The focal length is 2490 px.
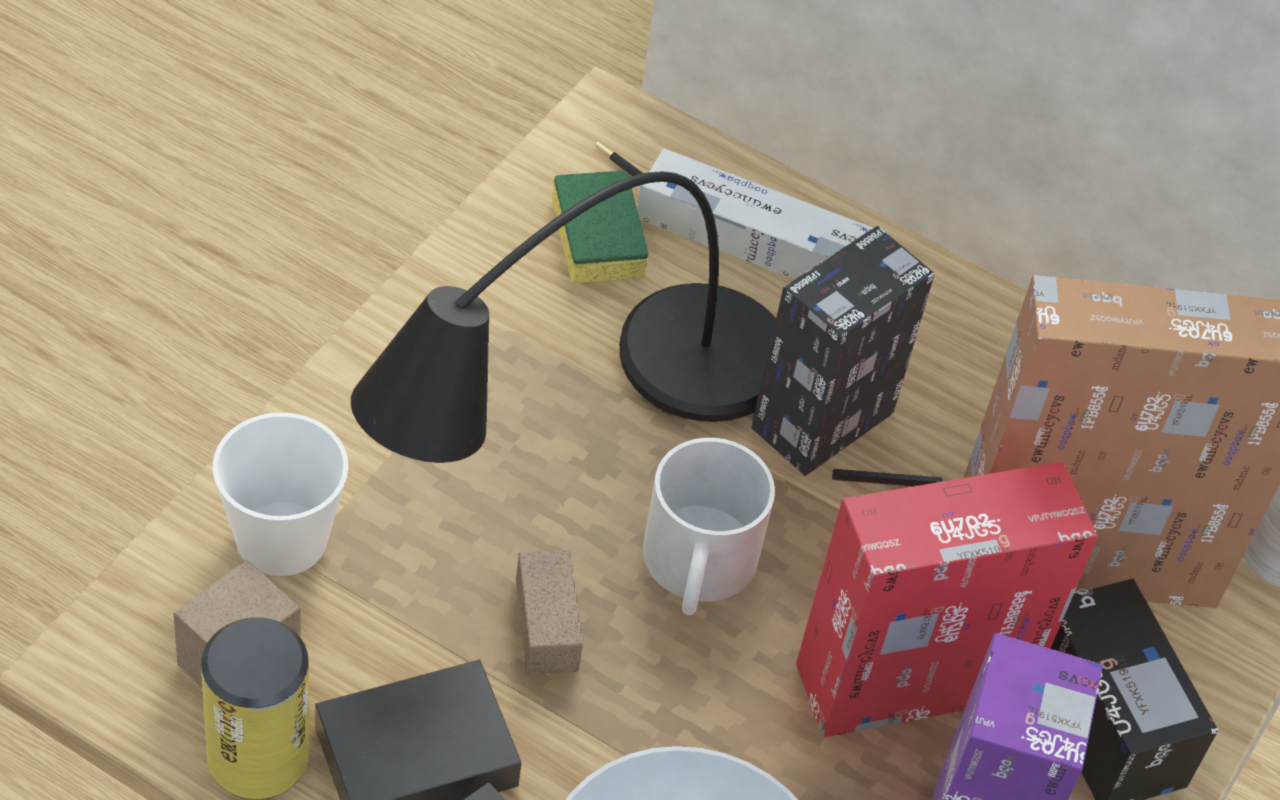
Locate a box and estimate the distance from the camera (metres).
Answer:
[746,217], 1.934 metres

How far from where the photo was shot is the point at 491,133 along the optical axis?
130.84 inches

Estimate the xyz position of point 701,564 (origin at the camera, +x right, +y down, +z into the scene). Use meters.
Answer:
(0.042, 0.111, 1.686)

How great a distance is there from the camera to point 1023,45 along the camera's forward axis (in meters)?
1.965

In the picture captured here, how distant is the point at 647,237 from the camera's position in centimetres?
196.3

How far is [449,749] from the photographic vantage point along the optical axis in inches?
63.83

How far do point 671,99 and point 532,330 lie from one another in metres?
0.416

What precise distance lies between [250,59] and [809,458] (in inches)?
68.99

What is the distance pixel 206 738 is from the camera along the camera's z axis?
159.9cm

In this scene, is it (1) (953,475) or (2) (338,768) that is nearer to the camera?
(2) (338,768)

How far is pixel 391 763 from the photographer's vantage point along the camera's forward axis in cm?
161.0

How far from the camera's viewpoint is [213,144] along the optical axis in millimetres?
3259

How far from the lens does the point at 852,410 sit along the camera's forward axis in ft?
5.944

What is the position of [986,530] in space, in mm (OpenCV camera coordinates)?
(218, 82, 1571)

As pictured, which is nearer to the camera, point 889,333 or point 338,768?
point 338,768

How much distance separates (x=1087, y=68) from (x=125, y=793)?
4.373 feet

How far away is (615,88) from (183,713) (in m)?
0.681

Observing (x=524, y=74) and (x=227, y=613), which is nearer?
(x=227, y=613)
